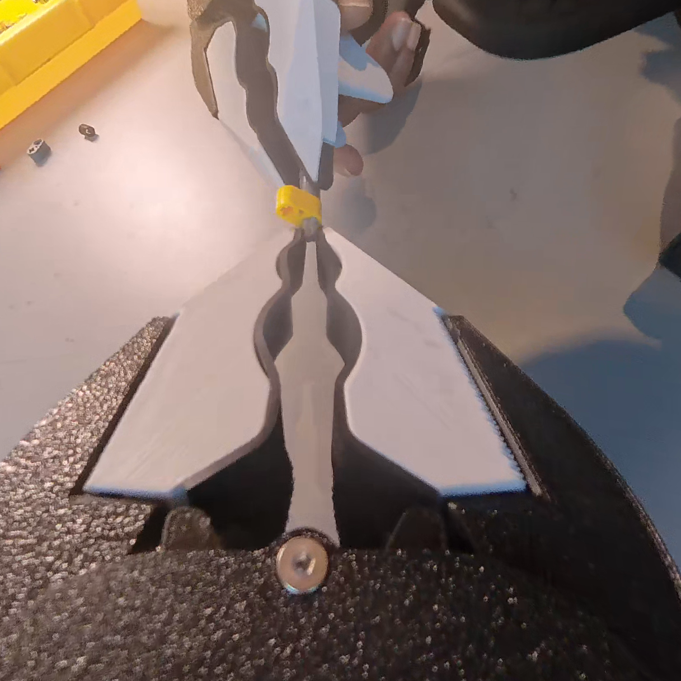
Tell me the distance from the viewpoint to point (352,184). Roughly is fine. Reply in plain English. Around 24 cm.
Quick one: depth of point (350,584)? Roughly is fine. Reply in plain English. Around 6 cm.
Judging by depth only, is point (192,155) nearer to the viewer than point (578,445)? no
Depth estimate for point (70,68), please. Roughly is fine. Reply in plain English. Estimated at 32 cm.
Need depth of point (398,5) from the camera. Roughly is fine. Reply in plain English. 24 cm.
